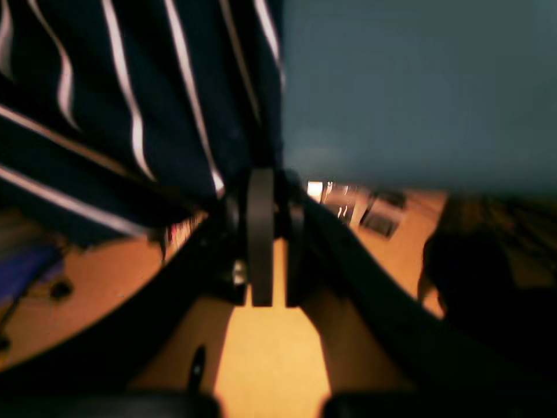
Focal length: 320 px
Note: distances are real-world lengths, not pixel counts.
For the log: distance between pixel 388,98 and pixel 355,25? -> About 4.1 centimetres apart.
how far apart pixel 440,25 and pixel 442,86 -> 2.9 centimetres or so.
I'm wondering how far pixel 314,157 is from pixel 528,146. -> ~11.3 centimetres
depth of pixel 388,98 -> 17.0 centimetres, roughly.
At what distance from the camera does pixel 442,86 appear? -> Close to 16.6 centimetres.
